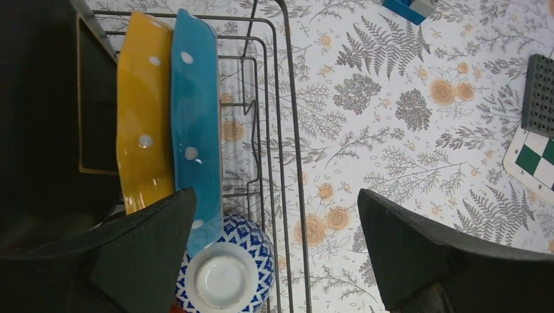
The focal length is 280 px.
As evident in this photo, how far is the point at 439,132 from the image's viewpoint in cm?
40.9

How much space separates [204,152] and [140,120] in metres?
0.037

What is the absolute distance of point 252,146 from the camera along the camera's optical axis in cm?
35.3

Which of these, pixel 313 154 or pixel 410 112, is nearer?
pixel 313 154

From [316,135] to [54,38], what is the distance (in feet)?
0.923

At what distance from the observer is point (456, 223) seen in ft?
1.305

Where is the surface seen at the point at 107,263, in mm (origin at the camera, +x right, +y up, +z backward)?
(-45, -27, -73)

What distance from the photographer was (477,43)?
44.1 centimetres

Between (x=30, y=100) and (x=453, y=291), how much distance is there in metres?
0.196

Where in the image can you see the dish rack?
(297, 131)

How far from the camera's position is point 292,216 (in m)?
0.355

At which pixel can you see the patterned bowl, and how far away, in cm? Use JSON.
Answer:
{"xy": [226, 277], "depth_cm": 26.0}

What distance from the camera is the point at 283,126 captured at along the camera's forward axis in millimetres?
366

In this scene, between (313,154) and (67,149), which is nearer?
(67,149)

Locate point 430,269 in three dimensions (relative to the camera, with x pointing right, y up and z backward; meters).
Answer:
(0.042, -0.031, -0.077)

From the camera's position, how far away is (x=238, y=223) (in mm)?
298

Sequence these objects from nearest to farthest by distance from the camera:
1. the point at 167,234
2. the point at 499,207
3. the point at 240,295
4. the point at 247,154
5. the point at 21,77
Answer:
1. the point at 167,234
2. the point at 21,77
3. the point at 240,295
4. the point at 247,154
5. the point at 499,207

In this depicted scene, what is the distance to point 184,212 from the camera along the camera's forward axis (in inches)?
5.23

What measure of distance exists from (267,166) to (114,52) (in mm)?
201
